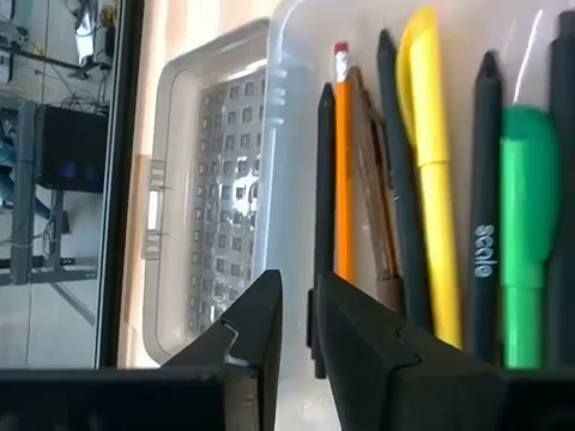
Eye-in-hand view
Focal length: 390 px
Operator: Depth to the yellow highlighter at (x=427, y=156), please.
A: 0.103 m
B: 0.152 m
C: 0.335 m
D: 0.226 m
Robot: B
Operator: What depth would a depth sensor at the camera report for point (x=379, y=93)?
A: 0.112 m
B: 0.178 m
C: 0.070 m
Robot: B
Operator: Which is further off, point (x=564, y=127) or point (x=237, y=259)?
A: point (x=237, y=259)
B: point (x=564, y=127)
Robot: A
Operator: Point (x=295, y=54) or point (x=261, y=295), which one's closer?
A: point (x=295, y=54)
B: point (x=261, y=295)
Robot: B
